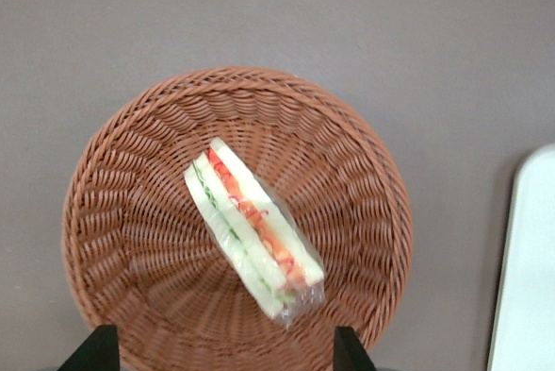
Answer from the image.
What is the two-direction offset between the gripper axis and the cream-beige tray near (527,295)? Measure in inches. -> To center the cream-beige tray near (527,295) on the tool axis, the gripper moves 11.4 inches to the right and 2.5 inches down.
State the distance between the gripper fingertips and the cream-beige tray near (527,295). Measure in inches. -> That's about 14.0 inches.
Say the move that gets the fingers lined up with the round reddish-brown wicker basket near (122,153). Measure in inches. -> 3.9 inches to the left and 3.1 inches up in the tool frame.
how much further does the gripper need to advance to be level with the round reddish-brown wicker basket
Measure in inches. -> About 6.2 inches along the axis.
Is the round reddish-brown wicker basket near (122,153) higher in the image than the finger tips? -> Yes.
